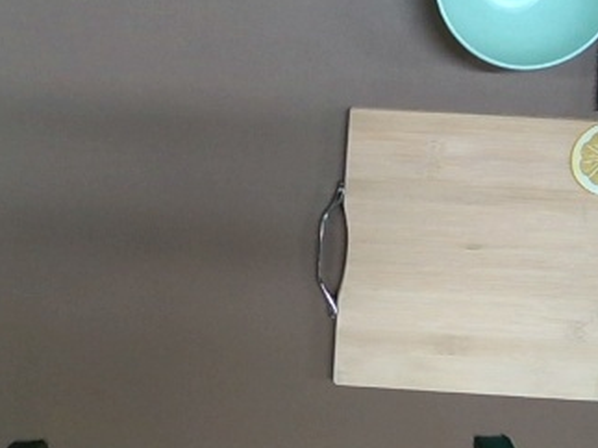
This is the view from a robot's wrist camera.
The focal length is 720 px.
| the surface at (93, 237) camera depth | 23.8 in. |
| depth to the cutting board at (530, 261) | 22.9 in. |
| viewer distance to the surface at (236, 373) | 24.8 in. |
